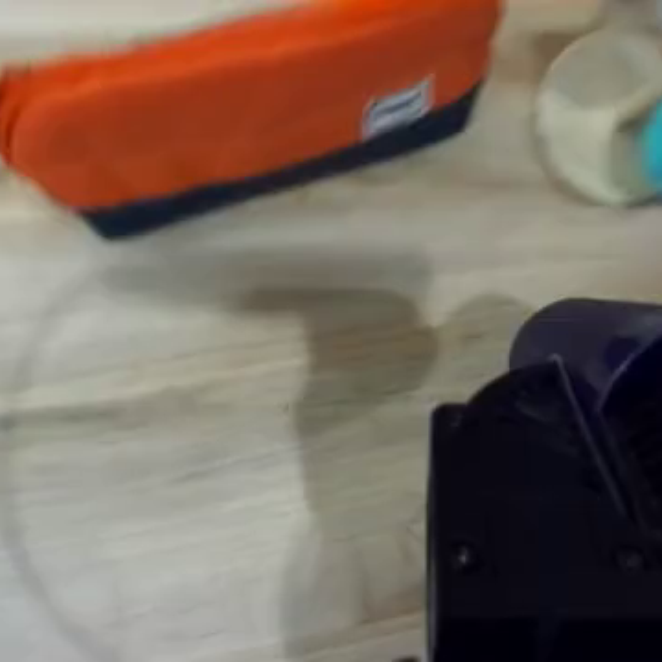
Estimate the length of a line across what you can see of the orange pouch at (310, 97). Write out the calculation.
Real span ≈ 22.5 cm
Opposite edges: (10, 165), (489, 57)
Span in the image = √((489 - 10)² + (165 - 57)²) = 491 px
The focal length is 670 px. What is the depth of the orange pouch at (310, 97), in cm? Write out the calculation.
Depth = focal length · real span / span in the image = 670 · 22.5 / 491 = 30.7 cm
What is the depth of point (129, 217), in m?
0.320
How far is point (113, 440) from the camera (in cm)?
33.7
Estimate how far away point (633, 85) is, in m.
0.404
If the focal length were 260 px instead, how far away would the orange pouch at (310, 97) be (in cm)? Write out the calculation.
Depth = focal length · real span / span in the image = 260 · 22.5 / 491 = 11.9 cm
